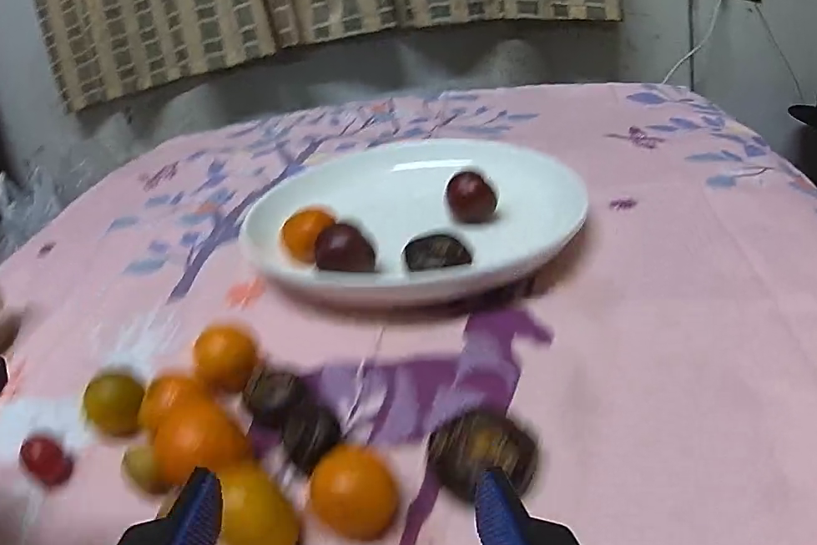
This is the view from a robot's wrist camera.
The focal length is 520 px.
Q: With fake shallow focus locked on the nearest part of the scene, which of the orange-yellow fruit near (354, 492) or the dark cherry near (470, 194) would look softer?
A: the dark cherry
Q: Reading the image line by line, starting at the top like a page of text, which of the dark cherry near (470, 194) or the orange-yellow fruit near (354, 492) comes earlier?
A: the dark cherry
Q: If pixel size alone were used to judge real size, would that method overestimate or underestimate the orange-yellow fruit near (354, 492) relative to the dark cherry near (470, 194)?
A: overestimate
